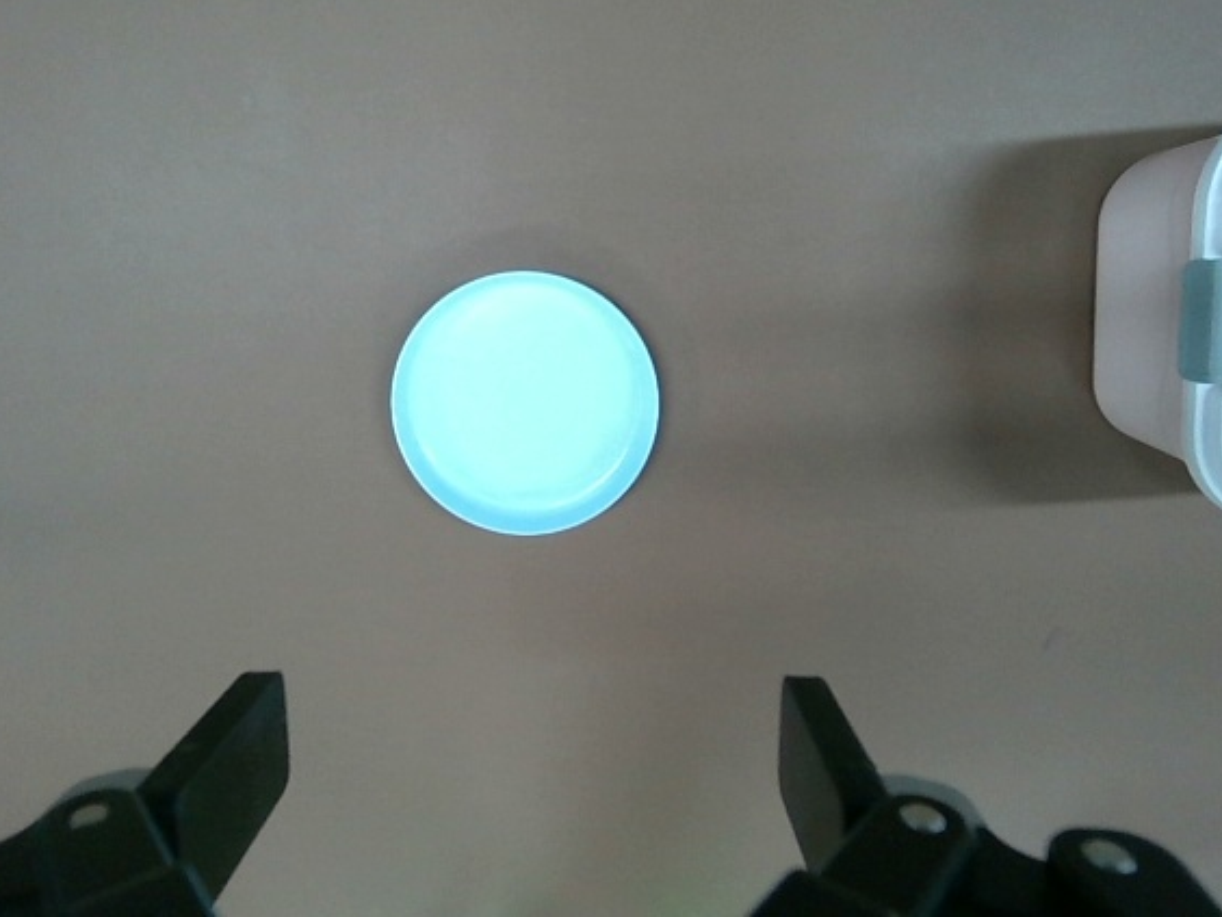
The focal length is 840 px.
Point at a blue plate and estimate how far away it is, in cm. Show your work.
Position in the image: (525, 404)
Endpoints: (391, 403), (659, 403)
Apparent size = 659 - 391 = 268 px
Actual size: about 18.8 cm
Distance = focal length * actual size / apparent size = 840 * 18.8 / 268 = 58.9 cm
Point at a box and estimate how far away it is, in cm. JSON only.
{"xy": [1201, 321], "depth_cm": 43.8}
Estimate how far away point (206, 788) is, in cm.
12.0
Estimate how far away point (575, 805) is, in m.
0.66
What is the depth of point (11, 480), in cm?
61.2
